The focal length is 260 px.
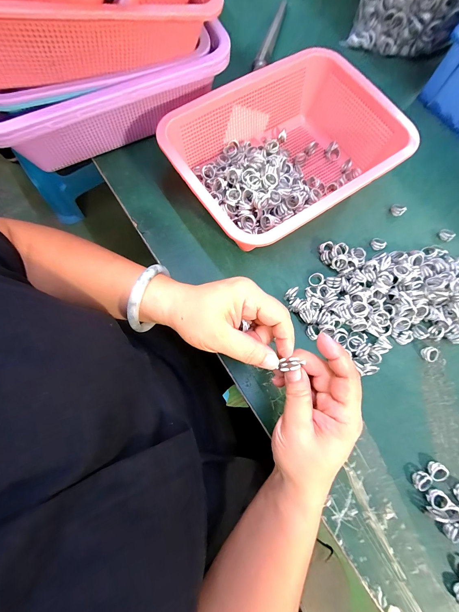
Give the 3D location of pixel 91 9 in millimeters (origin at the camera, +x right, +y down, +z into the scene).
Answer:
(-116, -249, 218)

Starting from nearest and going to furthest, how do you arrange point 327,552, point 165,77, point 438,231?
point 165,77 → point 438,231 → point 327,552

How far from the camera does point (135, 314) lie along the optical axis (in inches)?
9.04

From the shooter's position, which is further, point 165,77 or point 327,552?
point 327,552

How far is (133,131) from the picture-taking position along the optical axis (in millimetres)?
347

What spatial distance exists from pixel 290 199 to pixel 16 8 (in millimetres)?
279

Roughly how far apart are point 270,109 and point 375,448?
446 millimetres

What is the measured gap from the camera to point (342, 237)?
0.35 meters

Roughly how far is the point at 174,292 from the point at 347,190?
216mm

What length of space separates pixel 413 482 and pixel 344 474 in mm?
71

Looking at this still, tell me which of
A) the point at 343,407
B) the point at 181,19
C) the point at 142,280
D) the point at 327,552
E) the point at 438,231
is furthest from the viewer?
the point at 327,552

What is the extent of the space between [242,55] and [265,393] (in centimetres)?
53.1

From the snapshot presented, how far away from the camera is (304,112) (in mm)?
387

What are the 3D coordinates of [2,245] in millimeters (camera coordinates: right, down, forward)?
(-201, -54, 226)

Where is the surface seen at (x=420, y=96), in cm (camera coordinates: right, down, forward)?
(30.8, -33.7, 42.5)

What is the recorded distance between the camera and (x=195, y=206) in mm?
344

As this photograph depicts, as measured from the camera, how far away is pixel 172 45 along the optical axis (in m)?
0.29

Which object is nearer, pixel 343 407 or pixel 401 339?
pixel 343 407

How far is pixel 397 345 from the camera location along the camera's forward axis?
1.022ft

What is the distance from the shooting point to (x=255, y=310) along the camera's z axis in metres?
0.21

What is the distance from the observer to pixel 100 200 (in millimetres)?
1096

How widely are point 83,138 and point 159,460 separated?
1.169 feet

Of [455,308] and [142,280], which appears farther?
[455,308]
